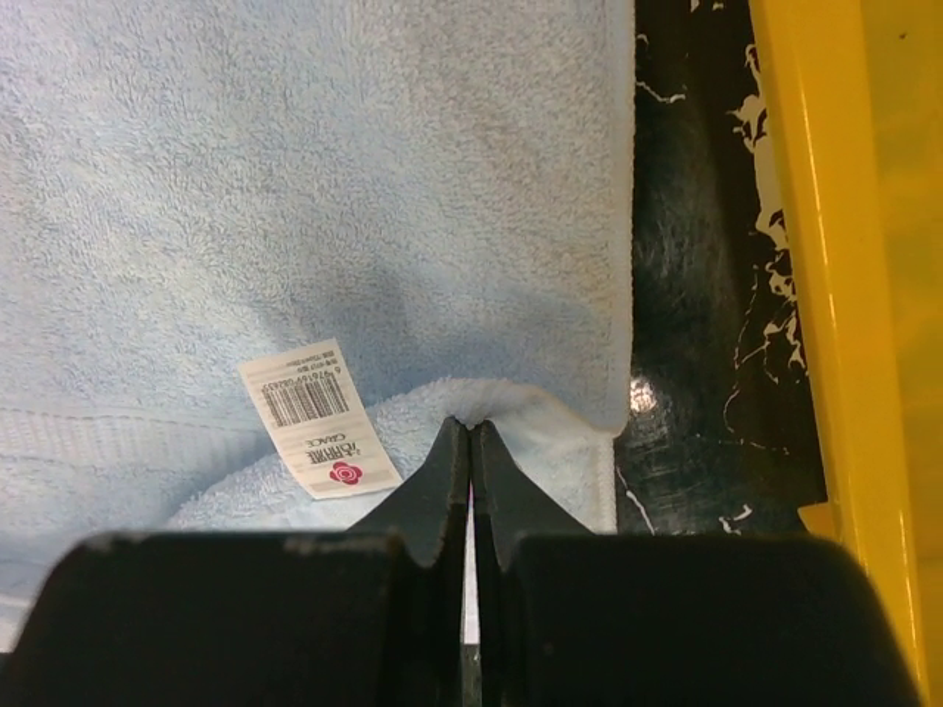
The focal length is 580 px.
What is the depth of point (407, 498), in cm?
9.4
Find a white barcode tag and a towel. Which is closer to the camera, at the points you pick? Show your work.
White barcode tag: at (302, 391), depth ~ 17.6 cm
Towel: at (243, 180), depth ~ 15.5 cm
Comparison: 15.5 < 17.6
Closer: towel
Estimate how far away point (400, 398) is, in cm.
17.0
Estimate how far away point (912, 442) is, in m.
0.166
